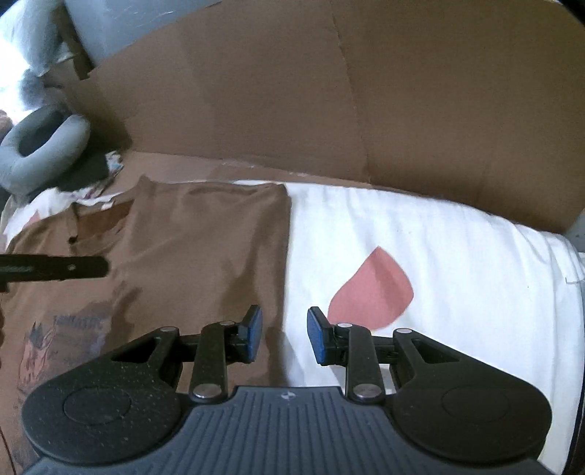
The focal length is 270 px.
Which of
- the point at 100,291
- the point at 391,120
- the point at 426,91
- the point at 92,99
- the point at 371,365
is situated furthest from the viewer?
the point at 92,99

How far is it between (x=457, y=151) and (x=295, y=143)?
164 millimetres

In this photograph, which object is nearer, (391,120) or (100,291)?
(391,120)

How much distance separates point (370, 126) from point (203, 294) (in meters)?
0.20

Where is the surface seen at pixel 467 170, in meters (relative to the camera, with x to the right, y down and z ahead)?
(0.148, -0.066, 0.180)

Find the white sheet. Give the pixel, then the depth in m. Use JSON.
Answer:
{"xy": [457, 249], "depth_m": 0.179}

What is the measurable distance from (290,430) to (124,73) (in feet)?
1.59

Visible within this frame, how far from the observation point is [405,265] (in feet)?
0.62

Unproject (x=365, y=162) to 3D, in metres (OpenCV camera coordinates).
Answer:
(0.075, -0.085, 0.243)

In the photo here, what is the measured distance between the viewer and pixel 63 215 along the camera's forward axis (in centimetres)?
33.9

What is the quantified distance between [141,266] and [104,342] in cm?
8.8

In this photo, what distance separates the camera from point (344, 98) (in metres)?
0.20

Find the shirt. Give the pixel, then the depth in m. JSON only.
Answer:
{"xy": [201, 249], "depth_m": 0.241}

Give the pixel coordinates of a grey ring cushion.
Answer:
(40,146)

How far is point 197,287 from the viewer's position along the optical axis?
21.7cm

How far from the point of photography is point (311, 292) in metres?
0.20

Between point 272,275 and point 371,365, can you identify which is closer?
point 371,365

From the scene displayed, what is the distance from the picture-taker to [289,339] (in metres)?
0.18

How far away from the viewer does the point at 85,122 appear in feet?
1.27

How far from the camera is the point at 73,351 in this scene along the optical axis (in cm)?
21.2
